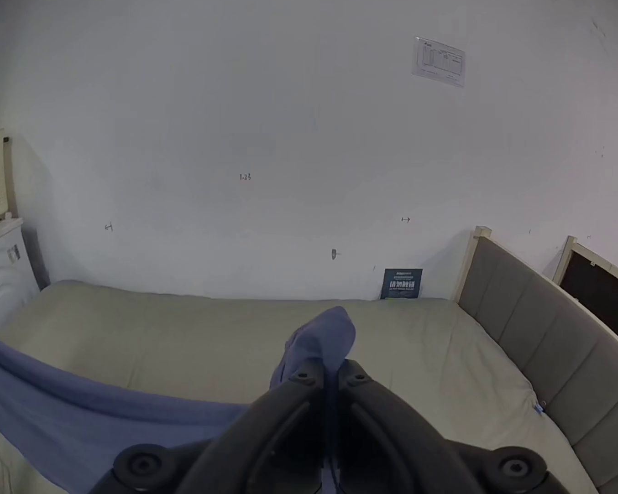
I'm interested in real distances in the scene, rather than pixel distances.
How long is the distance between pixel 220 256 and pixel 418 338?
0.785m

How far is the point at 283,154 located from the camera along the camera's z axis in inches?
33.43

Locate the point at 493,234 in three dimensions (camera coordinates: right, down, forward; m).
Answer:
(0.831, -0.059, 0.978)

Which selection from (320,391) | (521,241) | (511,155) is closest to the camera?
(320,391)

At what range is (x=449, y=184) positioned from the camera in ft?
2.935

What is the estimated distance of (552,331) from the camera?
0.474 metres

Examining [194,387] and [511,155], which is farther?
[511,155]

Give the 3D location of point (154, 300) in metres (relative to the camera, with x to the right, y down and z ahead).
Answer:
(-0.627, 0.213, 0.926)

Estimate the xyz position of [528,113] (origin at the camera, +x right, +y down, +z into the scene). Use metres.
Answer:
(0.953, -0.607, 0.763)

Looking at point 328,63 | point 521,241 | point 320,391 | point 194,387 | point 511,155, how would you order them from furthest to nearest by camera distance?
point 521,241 > point 511,155 > point 328,63 > point 194,387 > point 320,391

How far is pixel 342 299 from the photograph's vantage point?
1063mm

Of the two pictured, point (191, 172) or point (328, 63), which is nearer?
point (328, 63)

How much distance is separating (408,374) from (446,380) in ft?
0.377

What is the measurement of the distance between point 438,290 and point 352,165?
0.686 meters

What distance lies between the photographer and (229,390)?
589 millimetres

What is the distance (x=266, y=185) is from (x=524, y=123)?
113.2cm

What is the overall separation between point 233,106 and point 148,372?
86.6 centimetres

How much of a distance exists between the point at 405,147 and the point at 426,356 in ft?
2.356

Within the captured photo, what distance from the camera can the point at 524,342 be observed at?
22.71 inches

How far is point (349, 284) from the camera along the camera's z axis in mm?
1041

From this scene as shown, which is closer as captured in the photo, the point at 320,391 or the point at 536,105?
the point at 320,391

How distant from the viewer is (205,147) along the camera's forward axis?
827mm

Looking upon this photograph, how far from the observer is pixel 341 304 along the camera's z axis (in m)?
1.000
